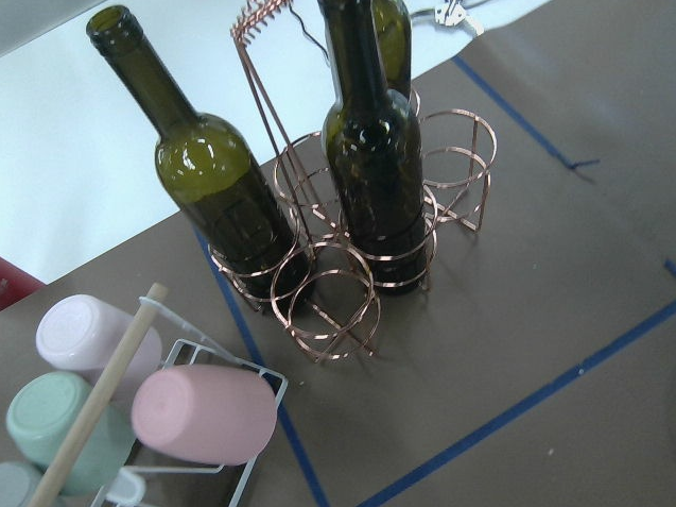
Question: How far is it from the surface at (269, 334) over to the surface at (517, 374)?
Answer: They're about 24.8cm apart.

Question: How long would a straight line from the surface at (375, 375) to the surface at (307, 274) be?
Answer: 12.1cm or so.

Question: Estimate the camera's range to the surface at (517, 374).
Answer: Somewhere near 45.9cm.

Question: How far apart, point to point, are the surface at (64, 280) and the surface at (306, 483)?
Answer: I get 38.1cm.

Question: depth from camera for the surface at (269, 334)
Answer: I'd estimate 51.9cm.

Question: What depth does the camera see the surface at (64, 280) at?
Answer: I'd estimate 59.8cm.

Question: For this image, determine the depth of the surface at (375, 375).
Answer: Close to 48.1cm.

